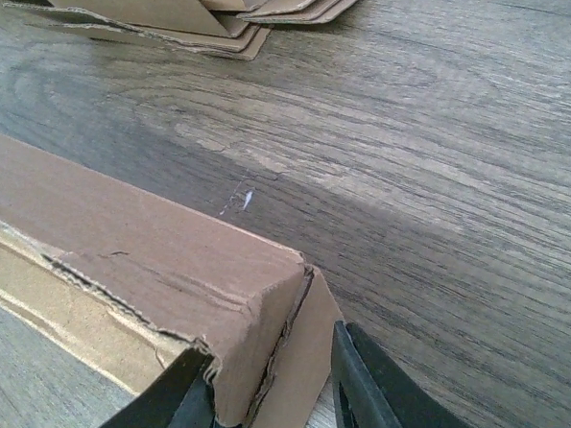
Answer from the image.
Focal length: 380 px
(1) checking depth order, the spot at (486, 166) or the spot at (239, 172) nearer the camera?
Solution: the spot at (486, 166)
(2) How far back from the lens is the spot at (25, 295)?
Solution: 11.1 cm
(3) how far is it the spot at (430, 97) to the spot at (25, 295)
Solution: 21.7 cm
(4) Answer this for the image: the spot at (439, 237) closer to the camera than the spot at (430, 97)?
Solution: yes
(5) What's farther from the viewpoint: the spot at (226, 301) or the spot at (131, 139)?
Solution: the spot at (131, 139)
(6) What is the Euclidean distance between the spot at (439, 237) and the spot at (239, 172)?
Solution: 12.0 cm
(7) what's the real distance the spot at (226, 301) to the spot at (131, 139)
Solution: 21.8 cm
